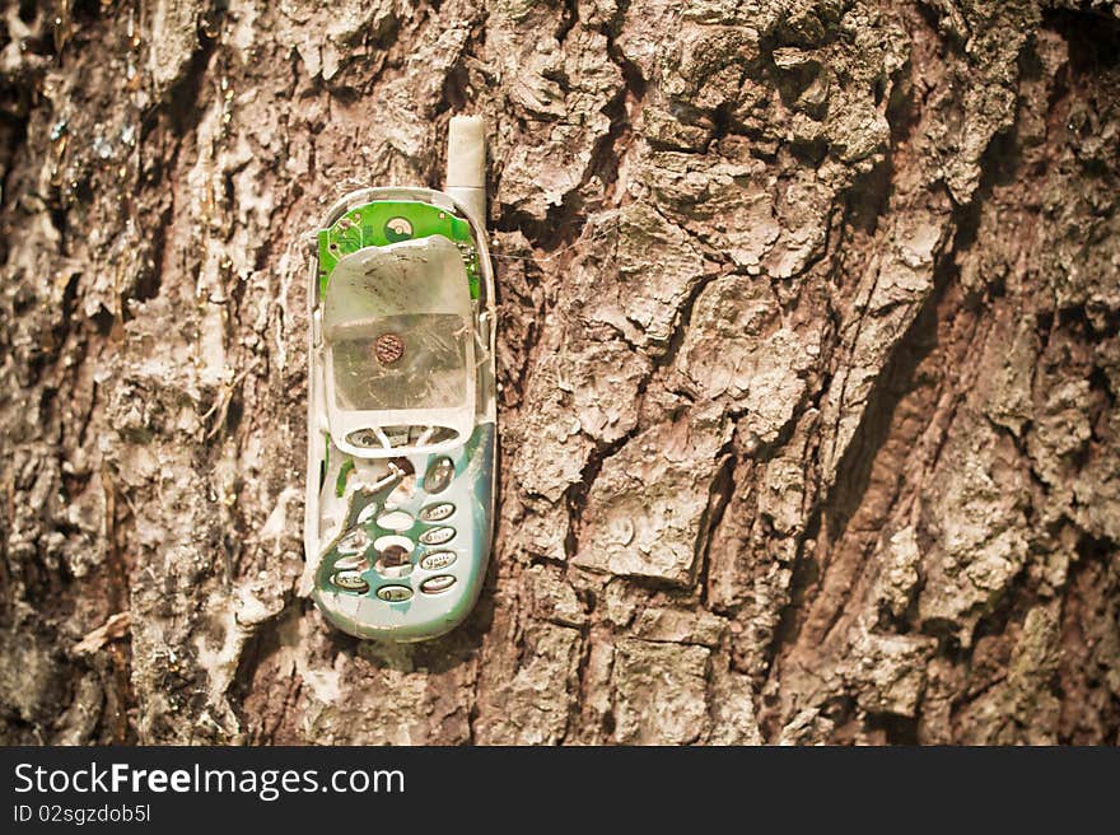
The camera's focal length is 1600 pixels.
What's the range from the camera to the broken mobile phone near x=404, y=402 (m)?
About 0.457m.
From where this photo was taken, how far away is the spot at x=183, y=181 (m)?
Estimated at 0.471m.
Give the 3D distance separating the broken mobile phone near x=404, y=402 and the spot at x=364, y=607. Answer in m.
roughly 0.060m
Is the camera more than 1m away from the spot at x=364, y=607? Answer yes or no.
no
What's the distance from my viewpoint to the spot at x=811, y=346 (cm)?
Roughly 45.1cm.
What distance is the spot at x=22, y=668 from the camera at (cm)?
Roughly 50.4cm from the viewpoint.
